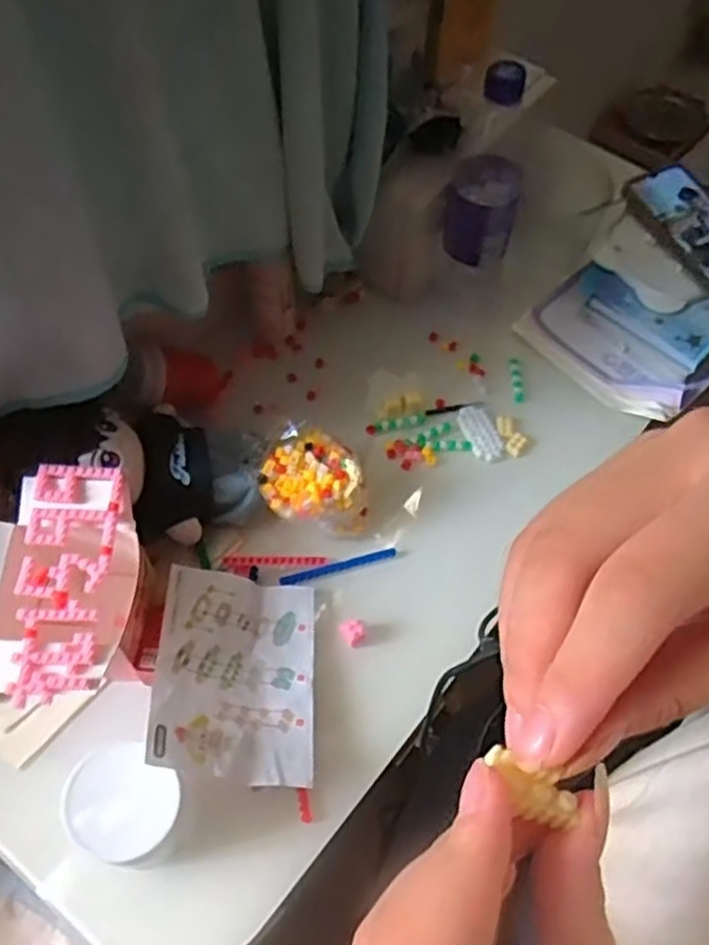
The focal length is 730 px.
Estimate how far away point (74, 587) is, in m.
0.508
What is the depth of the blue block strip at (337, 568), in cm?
62.8
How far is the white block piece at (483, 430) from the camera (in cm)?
68.9
